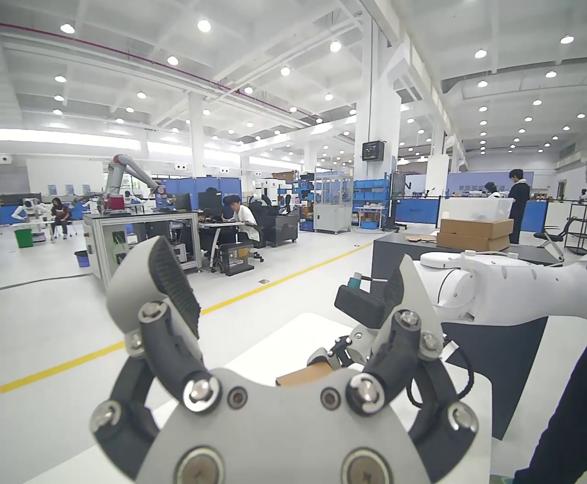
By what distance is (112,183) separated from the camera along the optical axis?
2607 mm

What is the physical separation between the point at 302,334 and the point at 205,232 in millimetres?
2911

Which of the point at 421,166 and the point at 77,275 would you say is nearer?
the point at 77,275

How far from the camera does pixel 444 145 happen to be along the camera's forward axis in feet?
20.67

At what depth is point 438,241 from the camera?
1.03 m

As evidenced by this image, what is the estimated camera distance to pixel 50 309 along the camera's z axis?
83.70 inches

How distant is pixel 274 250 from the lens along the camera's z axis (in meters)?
4.35

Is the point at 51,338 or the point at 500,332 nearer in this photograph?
the point at 500,332

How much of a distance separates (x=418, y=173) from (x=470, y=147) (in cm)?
195.7

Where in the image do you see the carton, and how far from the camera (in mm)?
[301,376], 290 mm

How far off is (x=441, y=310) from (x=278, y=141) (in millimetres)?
6836

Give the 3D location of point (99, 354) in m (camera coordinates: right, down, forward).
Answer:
(-1.406, 0.817, 1.553)

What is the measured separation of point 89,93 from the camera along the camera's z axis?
520.8 centimetres

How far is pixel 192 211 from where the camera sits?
10.019 ft

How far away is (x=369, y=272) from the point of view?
3124 millimetres

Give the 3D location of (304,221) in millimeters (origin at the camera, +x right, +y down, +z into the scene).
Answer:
(521, -701, 6448)

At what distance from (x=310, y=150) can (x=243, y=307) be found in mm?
5743

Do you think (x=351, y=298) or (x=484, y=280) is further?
(x=484, y=280)
